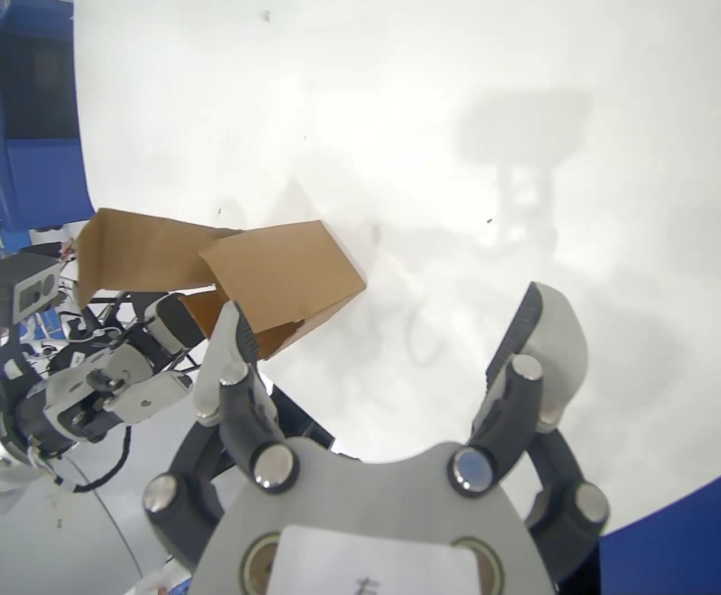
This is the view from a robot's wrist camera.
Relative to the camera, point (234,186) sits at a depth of 29.5 centimetres.
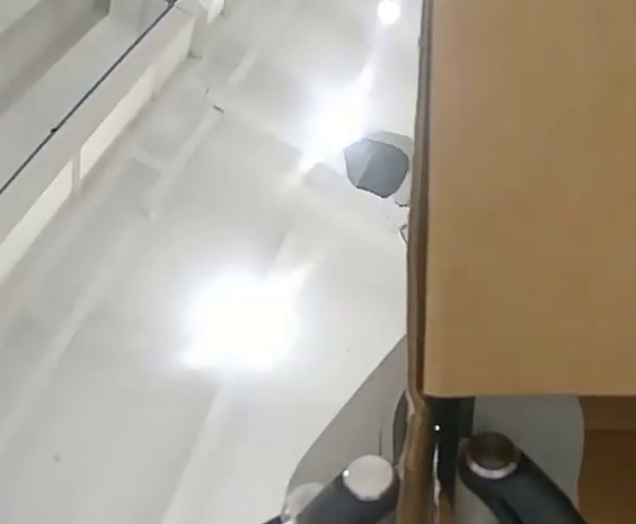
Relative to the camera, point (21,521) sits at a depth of 372.1 centimetres.
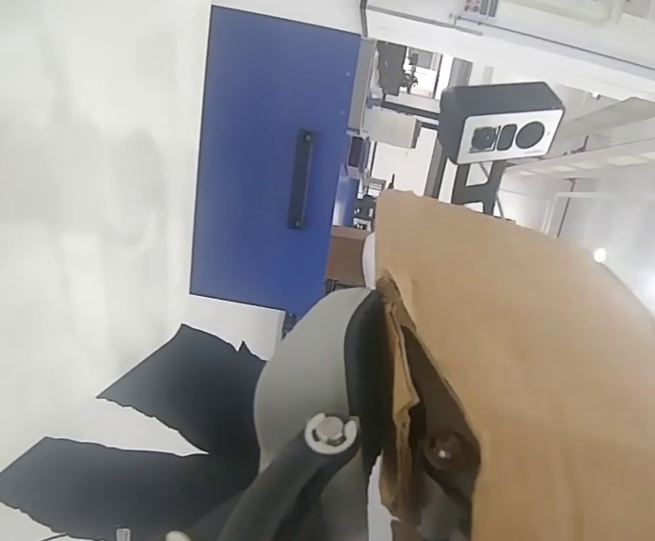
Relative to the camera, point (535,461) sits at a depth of 6.7 centimetres.
